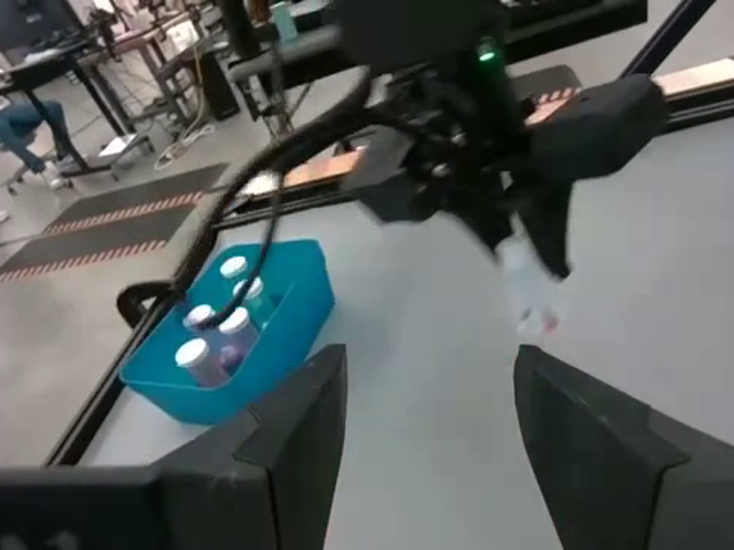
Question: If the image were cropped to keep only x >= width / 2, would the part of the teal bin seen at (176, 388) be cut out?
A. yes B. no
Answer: A

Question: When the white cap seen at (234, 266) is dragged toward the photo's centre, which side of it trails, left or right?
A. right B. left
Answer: B

